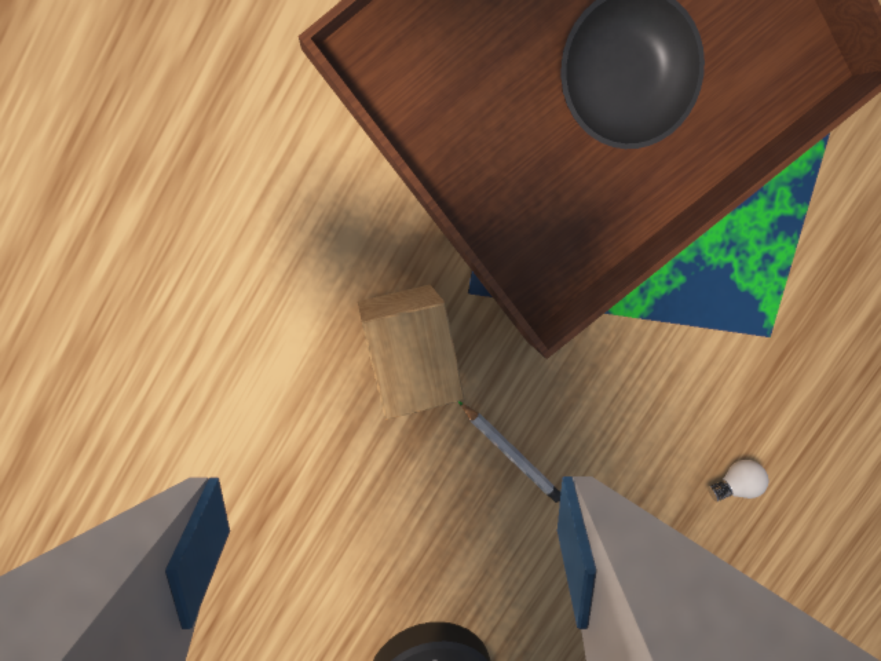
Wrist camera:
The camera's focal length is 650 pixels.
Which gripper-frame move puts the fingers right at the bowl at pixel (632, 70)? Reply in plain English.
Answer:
119mm to the right, 40mm up and 315mm forward in the hand's frame.
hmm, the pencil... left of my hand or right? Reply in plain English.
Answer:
It's right for the pencil.
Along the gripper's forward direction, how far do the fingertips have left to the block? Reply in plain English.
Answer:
213mm ahead.
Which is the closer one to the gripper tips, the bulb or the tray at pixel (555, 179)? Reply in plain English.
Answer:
Should be the tray.
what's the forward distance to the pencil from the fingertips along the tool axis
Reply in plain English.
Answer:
About 250mm, forward only.
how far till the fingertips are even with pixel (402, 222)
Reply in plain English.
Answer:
Close to 282mm.
